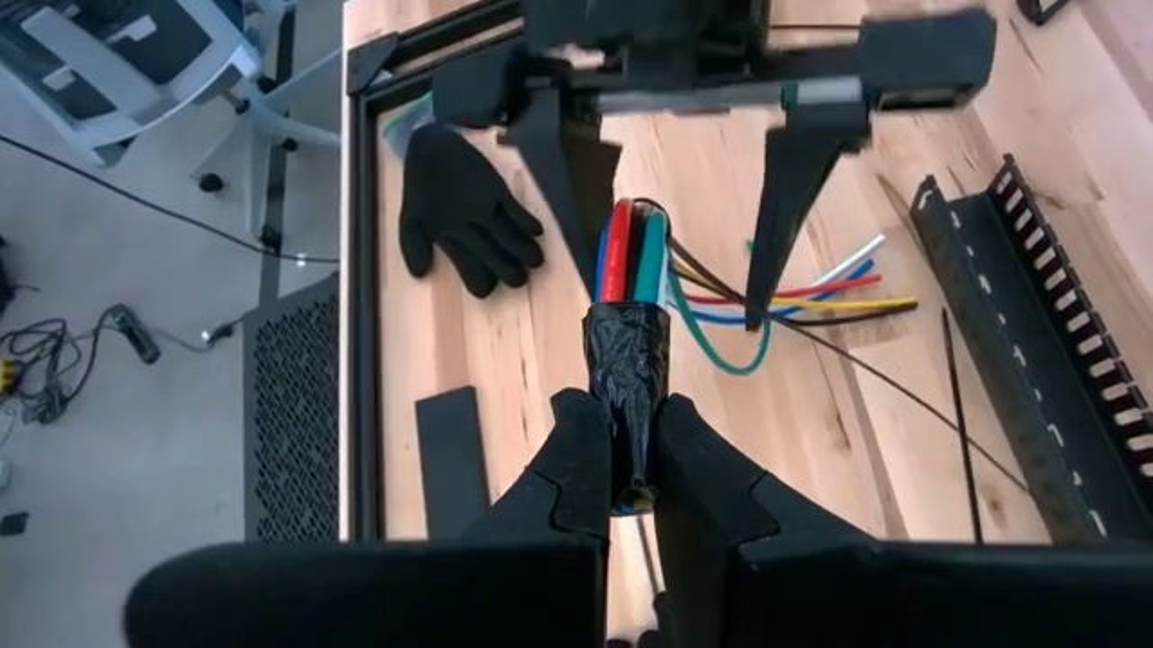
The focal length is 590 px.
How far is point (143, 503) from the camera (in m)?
1.63
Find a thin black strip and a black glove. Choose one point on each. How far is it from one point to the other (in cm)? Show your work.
Thin black strip: at (454, 476), depth ≈ 44.2 cm
Black glove: at (462, 213), depth ≈ 50.4 cm
Difference in the image plane ≈ 21.2 cm
Depth difference = 50.4 − 44.2 = 6.2 cm
Straight-line distance = √(difference in the image plane² + depth difference²) = √(21.2² + 6.2²) = 22.1 cm
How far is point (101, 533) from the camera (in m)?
1.64
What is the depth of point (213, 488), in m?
1.58
